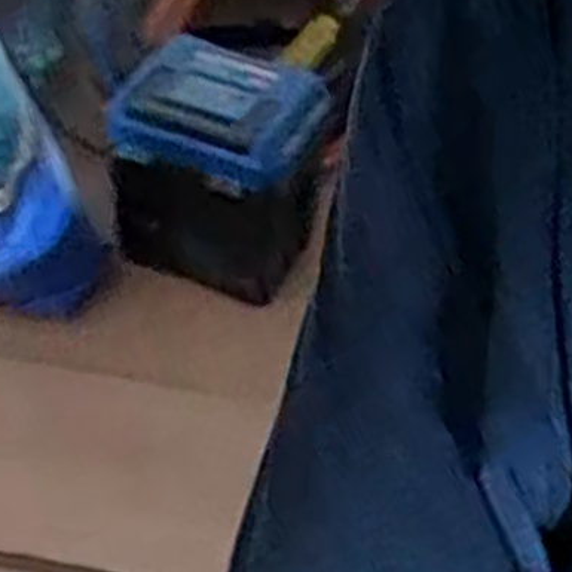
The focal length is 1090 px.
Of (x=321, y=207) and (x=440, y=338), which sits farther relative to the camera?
(x=321, y=207)

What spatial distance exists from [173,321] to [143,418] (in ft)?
0.46

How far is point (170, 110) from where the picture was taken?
1.07m

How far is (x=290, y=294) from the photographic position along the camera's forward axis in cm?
117.0

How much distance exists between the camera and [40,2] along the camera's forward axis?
1334mm

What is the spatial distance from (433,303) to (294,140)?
81.4 cm

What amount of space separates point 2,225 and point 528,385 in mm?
795

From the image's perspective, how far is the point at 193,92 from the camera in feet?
3.55

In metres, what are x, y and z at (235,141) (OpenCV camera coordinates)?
(-0.049, -0.138, 1.039)

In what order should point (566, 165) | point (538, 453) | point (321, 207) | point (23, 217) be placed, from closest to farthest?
point (566, 165) → point (538, 453) → point (23, 217) → point (321, 207)

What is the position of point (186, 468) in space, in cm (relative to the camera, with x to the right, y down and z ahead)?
(-9.1, 16.7, 99.9)

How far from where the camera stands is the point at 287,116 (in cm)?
104.9

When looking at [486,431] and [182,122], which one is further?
[182,122]

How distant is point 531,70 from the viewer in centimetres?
22.6

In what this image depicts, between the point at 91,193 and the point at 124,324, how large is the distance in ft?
0.49

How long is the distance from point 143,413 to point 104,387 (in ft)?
0.19

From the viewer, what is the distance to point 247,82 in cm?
108.7

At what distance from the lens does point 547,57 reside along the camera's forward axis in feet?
0.73

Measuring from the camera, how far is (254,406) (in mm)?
1007

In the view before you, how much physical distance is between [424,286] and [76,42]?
122.1cm

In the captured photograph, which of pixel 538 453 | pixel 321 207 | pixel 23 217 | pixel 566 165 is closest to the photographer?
pixel 566 165

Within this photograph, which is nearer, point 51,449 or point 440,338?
point 440,338

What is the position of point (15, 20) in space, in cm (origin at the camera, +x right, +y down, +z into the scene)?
(-32.9, -32.4, 130.3)
